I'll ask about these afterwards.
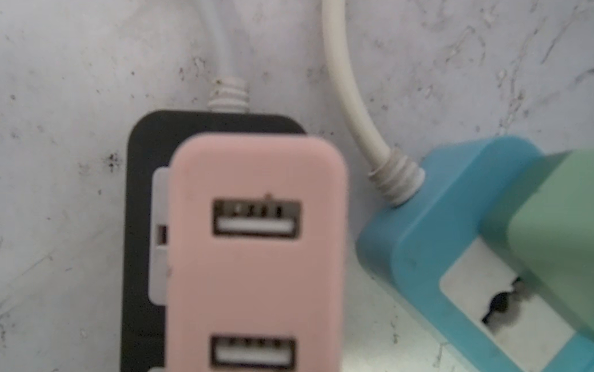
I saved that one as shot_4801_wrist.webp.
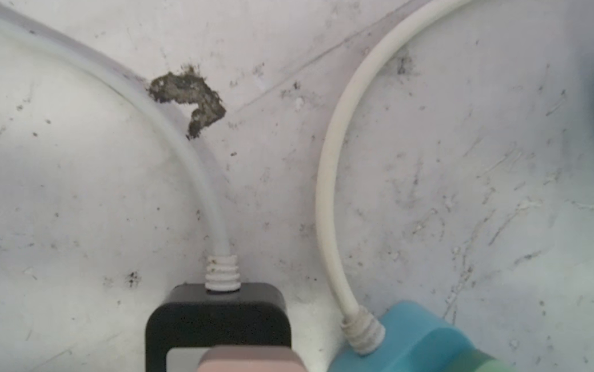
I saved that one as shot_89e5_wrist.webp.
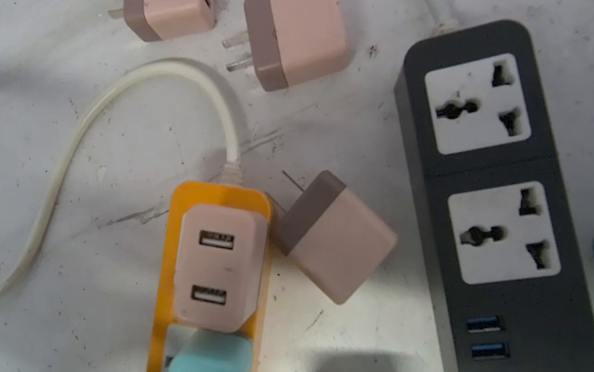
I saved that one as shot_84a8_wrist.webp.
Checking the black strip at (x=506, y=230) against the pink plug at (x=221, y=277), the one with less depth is the pink plug.
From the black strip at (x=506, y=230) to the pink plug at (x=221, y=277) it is 11 cm.
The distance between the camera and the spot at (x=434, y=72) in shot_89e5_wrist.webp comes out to 17 cm.
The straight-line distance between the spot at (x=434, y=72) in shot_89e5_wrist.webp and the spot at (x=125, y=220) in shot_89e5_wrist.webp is 14 cm.
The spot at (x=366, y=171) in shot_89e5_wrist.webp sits 16 cm from the camera.
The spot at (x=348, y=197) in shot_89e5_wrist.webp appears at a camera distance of 16 cm.
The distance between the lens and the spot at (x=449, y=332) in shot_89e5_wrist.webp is 13 cm.
